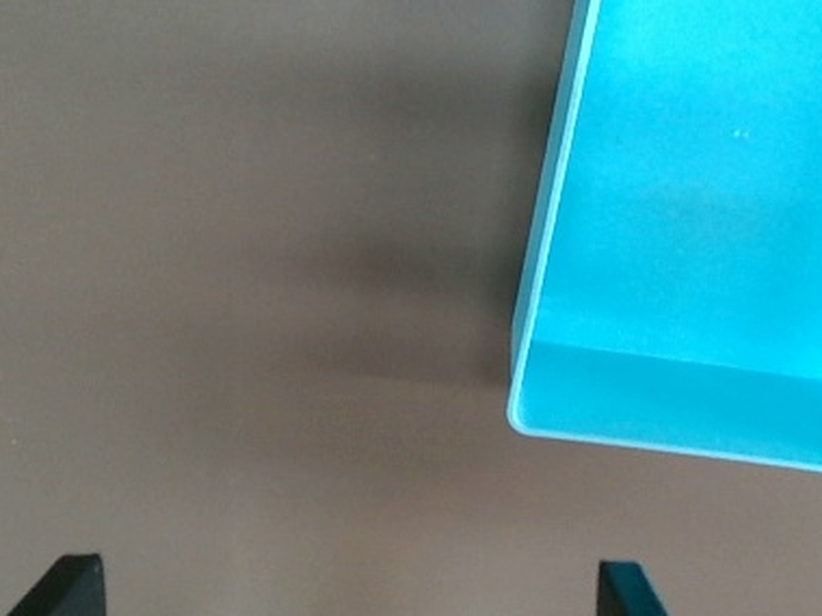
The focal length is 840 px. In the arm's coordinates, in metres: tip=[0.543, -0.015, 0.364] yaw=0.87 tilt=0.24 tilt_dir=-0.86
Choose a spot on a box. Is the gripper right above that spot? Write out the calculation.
Box: at (695, 405)
Spot straight below the gripper: (412, 168)
Error right in the picture ~ 0.169 m
Error up in the picture ~ -0.132 m
Picture right, in the arm's axes = (cos(yaw), sin(yaw)) = (cos(0.87), sin(0.87)) = (0.645, 0.764)
Picture up, in the arm's axes = (-sin(yaw), cos(yaw)) = (-0.764, 0.645)
Move = error right * picture right + error up * picture up = 0.169 * (0.645, 0.764) + (-0.132) * (-0.764, 0.645) = (0.210, 0.044) m
Goal = tip + move = (0.543, -0.015) + (0.210, 0.044) = (0.753, 0.029) m
Distance to move = sqrt(0.210**2 + 0.044**2) = 0.215 m
Lined up (within 0.02 m)? 0.215 >= 0.02, so no
